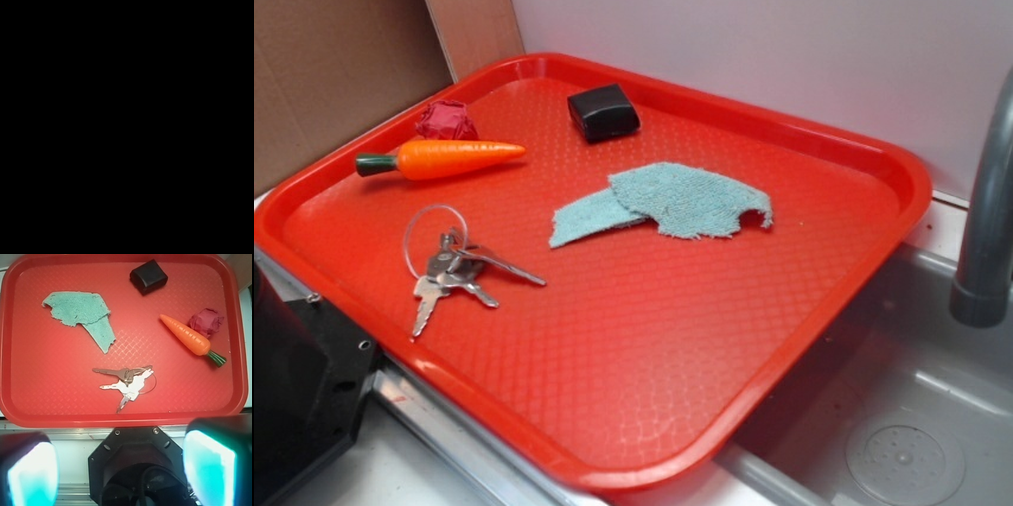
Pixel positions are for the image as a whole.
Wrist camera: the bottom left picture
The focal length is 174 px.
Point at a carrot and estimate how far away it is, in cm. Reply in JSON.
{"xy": [186, 335], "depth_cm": 27.0}
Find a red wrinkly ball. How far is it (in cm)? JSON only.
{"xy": [206, 322], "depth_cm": 25.9}
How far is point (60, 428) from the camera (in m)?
0.277
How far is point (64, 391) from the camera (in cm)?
28.7
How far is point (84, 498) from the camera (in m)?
0.283
